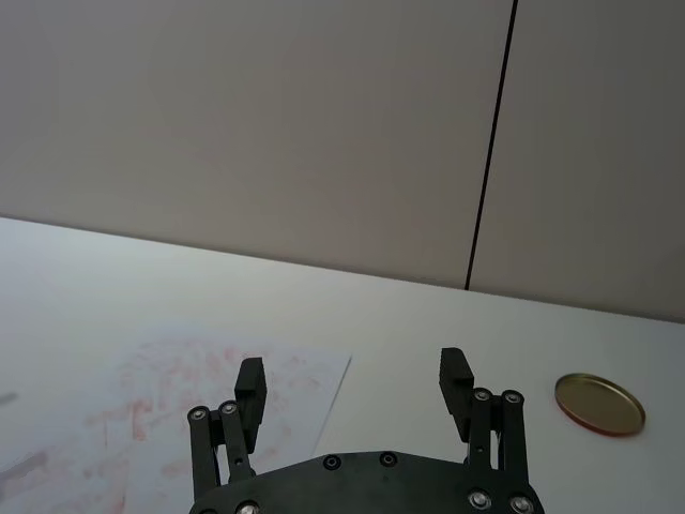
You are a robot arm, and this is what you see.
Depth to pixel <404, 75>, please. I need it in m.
Depth: 0.422 m.
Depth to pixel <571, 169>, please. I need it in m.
Depth: 0.422 m.
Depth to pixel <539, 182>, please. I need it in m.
Depth: 0.434 m.
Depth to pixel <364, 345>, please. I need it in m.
Depth: 0.406 m.
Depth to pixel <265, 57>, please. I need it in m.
Depth: 0.448 m.
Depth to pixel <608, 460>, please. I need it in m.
Depth: 0.305 m.
